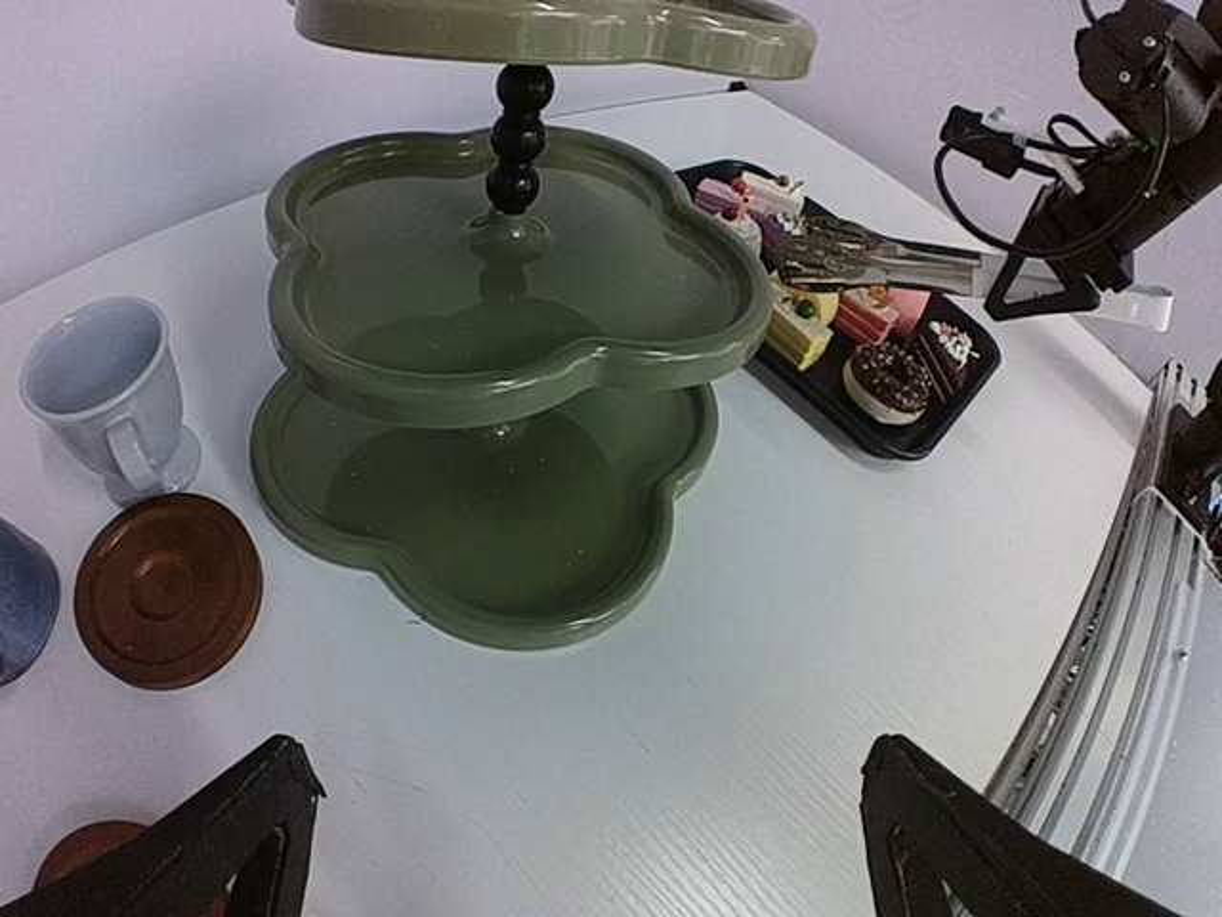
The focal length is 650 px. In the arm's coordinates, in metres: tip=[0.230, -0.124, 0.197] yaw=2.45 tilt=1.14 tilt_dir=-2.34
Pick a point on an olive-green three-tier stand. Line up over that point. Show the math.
Olive-green three-tier stand: at (516, 325)
Going straight down, the gripper lands at: (519, 855)
Gap right in the image ≈ -0.021 m
Gap up in the image ≈ 0.172 m
Image right, in the arm's axes = (cos(yaw), sin(yaw)) = (cos(2.45), sin(2.45)) = (-0.770, 0.638)
Image up, in the arm's axes = (-sin(yaw), cos(yaw)) = (-0.638, -0.770)
Move = gap right × image right + gap up × image up = -0.021 × (-0.770, 0.638) + 0.172 × (-0.638, -0.770) = (-0.094, -0.146) m
Goal = tip + move = (0.230, -0.124) + (-0.094, -0.146) = (0.136, -0.270) m
Length of the move = √((-0.094)² + (-0.146)²) = 0.174 m
Already lined up (within 0.02 m)? 0.174 ≥ 0.02, so no
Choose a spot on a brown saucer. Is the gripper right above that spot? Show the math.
Brown saucer: at (168, 589)
Going straight down, the gripper lands at: (519, 855)
Gap right in the image ≈ -0.190 m
Gap up in the image ≈ 0.102 m
Image right, in the arm's axes = (cos(yaw), sin(yaw)) = (cos(2.45), sin(2.45)) = (-0.770, 0.638)
Image up, in the arm's axes = (-sin(yaw), cos(yaw)) = (-0.638, -0.770)
Move = gap right × image right + gap up × image up = -0.190 × (-0.770, 0.638) + 0.102 × (-0.638, -0.770) = (0.081, -0.200) m
Goal = tip + move = (0.230, -0.124) + (0.081, -0.200) = (0.311, -0.324) m
Length of the move = √(0.081² + (-0.200)²) = 0.216 m
Lined up (within 0.02 m)? 0.216 ≥ 0.02, so no
